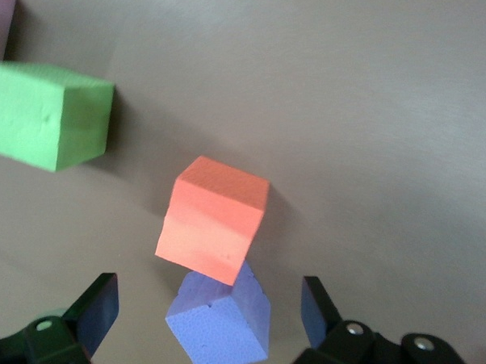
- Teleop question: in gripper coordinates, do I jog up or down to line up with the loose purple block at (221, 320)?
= down
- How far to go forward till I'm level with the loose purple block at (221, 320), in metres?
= 0.059
